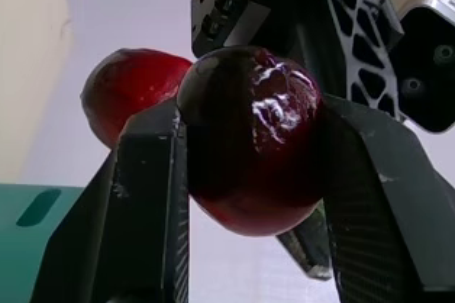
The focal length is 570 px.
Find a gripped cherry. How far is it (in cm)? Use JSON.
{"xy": [247, 135], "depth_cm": 8.7}
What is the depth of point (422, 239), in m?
0.061
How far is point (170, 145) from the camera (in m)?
0.079
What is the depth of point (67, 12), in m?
0.867
